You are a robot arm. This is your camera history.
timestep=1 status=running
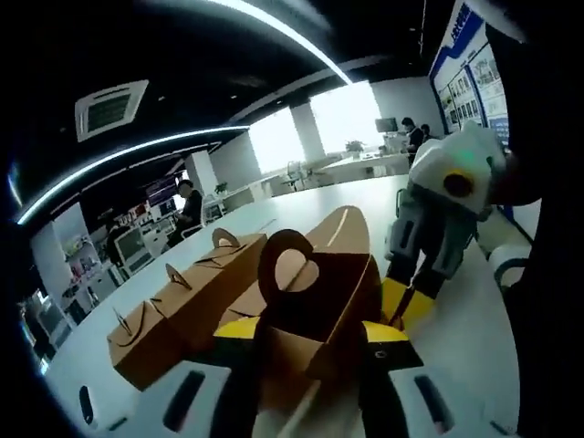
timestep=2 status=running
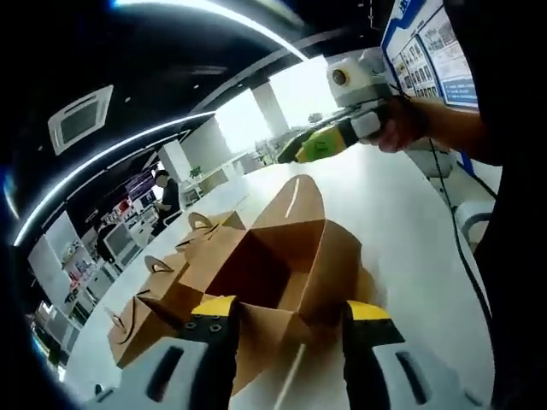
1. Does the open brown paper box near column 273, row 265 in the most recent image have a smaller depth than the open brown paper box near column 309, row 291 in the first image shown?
no
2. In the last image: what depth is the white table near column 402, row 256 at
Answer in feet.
roughly 0.6 feet
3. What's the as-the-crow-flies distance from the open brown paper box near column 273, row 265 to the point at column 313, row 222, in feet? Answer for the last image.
roughly 0.3 feet
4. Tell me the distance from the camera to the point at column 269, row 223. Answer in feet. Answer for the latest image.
roughly 0.7 feet
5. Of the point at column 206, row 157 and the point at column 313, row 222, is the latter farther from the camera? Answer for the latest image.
no
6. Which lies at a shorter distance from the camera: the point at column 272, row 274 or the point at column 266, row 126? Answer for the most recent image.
the point at column 272, row 274
